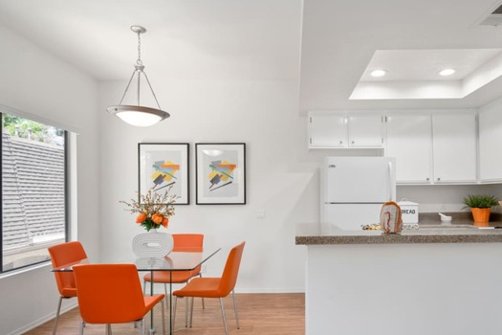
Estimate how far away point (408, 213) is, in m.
3.871
